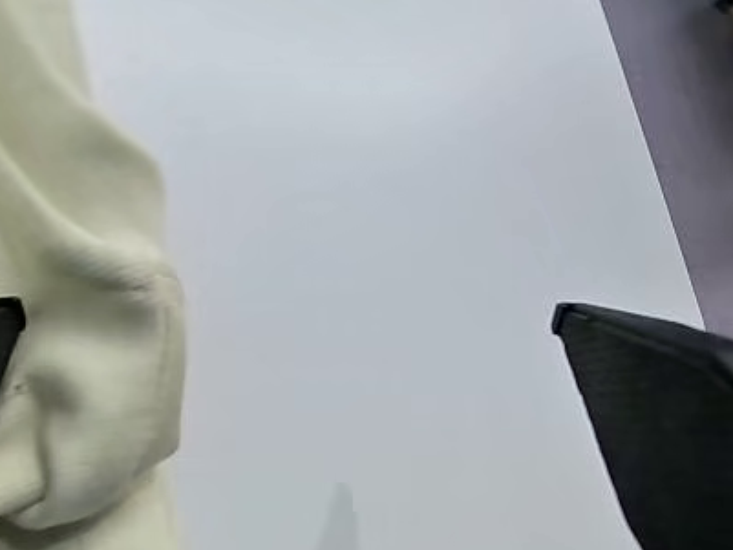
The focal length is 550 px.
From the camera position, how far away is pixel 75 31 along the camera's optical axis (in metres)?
0.11

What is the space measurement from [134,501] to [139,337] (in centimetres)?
3.1

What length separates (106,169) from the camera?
106mm

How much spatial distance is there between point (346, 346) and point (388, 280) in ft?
0.10

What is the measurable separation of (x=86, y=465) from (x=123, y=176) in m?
0.06

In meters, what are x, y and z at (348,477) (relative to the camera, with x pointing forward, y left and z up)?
(0.141, 0.005, -0.051)

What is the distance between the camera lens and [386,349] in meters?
0.16

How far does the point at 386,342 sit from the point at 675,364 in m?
0.10

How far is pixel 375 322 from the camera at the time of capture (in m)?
0.16

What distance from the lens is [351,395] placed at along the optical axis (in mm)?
149

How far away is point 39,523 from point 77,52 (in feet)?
0.30

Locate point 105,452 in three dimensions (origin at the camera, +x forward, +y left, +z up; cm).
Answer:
(8.8, 4.4, -3.0)

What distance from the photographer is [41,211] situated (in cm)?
9.3

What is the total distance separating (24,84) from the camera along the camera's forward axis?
100mm

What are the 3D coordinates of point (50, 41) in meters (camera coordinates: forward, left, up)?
(0.107, 0.064, 0.048)

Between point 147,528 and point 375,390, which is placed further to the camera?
point 375,390

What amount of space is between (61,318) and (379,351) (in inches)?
3.60

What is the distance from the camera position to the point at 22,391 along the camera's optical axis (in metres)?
0.09

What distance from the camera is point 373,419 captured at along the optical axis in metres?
0.15

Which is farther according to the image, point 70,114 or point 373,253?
point 373,253
